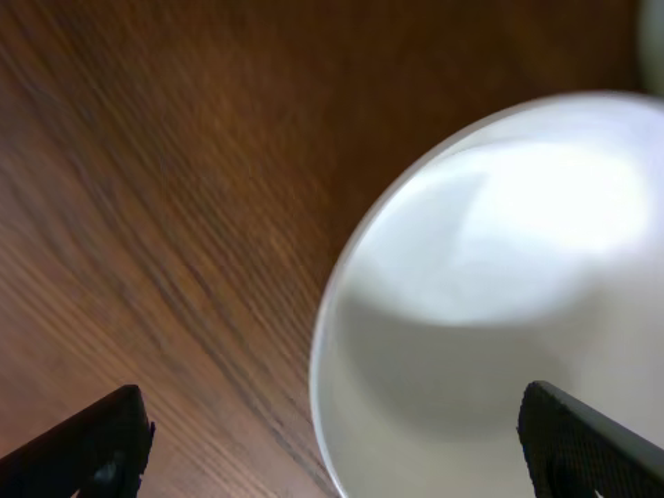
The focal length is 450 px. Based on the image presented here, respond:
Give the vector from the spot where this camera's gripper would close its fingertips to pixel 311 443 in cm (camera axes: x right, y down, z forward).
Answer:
(-0.7, 3.1, 5.6)

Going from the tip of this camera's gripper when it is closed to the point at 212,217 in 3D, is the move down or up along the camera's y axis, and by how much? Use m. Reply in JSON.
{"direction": "up", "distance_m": 0.043}

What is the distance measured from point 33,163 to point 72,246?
0.025 meters

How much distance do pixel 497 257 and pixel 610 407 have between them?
0.223 feet

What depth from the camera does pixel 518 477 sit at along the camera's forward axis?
15.6 cm

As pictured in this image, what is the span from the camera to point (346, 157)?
0.448 ft

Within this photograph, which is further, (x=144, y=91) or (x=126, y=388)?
(x=144, y=91)

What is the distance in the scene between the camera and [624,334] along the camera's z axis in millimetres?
157

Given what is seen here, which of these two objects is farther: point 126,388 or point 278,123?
point 278,123

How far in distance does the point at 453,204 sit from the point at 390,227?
0.85 inches

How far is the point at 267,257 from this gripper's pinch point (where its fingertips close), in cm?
5.7

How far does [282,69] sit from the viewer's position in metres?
0.130

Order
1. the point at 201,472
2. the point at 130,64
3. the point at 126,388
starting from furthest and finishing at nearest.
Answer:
the point at 201,472, the point at 130,64, the point at 126,388

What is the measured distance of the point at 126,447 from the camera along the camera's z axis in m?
0.087

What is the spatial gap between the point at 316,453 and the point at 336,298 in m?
0.055

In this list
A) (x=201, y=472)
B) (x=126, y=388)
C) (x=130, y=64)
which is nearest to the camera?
(x=126, y=388)

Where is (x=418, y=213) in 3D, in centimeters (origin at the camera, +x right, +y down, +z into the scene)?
(2.8, -1.1, 14.2)

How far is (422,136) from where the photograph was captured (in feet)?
0.456

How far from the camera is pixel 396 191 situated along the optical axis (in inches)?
5.46

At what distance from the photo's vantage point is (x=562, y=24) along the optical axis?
13.9cm

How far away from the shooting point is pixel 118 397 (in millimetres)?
86

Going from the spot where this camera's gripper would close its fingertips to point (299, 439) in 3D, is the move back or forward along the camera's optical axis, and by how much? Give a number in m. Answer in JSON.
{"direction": "forward", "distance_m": 0.055}

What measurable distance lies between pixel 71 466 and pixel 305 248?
0.084 meters

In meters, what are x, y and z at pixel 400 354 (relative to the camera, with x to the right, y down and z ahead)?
(0.023, 0.035, 0.150)

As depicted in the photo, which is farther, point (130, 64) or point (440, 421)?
point (440, 421)

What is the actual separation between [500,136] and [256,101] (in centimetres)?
7.5

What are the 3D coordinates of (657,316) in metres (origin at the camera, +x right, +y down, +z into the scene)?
(0.109, 0.023, 0.147)
